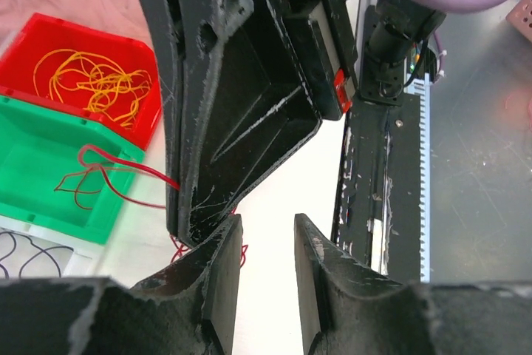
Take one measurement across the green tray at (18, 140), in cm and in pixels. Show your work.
Real size ~ 12.1 cm
Edges: (24, 220), (56, 112)
Apparent size = sqrt((56 - 24)**2 + (220 - 112)**2) = 113 px
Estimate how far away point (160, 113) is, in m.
0.423
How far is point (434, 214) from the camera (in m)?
0.444
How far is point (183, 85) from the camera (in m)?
0.118
